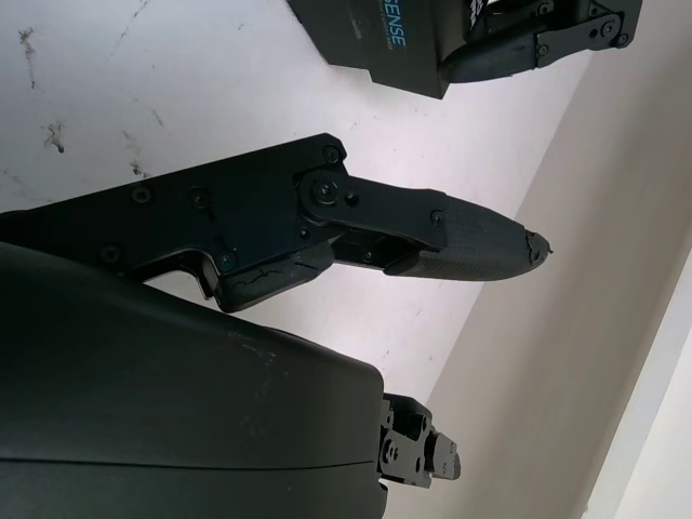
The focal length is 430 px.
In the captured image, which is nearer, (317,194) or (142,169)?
(317,194)

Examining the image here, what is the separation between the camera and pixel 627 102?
0.95 metres

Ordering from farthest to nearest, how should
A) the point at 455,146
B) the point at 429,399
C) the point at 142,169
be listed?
the point at 429,399 > the point at 455,146 > the point at 142,169

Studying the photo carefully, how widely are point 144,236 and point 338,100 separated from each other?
0.21 metres

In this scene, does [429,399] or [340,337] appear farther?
[429,399]

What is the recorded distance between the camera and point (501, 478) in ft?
2.42

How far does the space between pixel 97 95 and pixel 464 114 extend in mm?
337

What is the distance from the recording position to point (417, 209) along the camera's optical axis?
0.305 feet

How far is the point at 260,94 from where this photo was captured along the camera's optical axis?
0.21 metres

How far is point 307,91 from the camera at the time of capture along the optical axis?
9.37 inches

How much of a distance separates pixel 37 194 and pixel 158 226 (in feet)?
0.38

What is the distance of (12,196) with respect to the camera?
0.481 feet

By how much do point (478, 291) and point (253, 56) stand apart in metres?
0.52

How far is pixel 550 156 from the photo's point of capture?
0.78 m

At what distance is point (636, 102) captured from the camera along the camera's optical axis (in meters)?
0.95

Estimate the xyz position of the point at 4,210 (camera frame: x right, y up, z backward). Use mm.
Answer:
(-122, 17, -146)

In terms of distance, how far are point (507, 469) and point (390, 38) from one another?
0.76 m

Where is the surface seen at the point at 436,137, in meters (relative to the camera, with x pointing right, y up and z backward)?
(0.073, 0.111, -0.383)

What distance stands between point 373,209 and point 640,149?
1.08 m

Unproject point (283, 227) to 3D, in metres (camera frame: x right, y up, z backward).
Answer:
(-0.014, 0.006, -0.082)

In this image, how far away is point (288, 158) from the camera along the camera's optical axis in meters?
0.08

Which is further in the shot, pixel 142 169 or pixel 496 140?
pixel 496 140

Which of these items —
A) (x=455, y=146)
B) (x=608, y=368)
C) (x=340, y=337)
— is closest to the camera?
(x=340, y=337)
